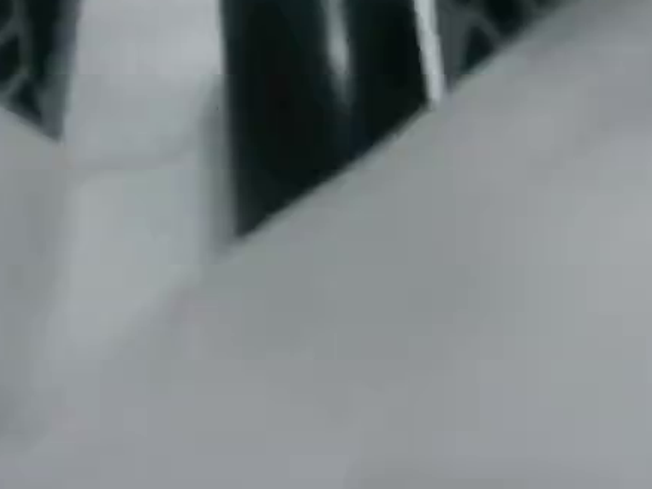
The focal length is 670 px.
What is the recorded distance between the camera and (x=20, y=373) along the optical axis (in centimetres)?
15.8

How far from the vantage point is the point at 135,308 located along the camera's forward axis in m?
0.149

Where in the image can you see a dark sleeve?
(320,67)

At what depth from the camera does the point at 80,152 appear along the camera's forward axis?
13.5cm

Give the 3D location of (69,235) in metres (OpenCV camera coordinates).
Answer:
(-0.055, -0.002, 0.143)

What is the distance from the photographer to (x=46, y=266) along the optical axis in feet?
0.479

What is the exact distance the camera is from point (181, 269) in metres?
0.144

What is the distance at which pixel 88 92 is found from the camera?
5.11 inches

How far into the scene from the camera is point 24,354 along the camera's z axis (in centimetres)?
15.6

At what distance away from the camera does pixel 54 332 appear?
15.3cm

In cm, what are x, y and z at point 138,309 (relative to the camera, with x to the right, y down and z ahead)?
(-4.2, 1.5, 14.9)
